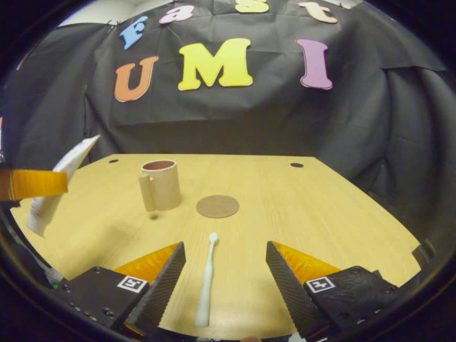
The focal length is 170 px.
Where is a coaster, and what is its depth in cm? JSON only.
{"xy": [217, 206], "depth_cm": 34.2}
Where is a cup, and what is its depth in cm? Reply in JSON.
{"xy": [160, 185], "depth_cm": 30.9}
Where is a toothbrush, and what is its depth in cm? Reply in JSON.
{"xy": [207, 280], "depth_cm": 15.7}
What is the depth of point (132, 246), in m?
0.21
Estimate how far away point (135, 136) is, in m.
0.82
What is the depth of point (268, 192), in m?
0.40
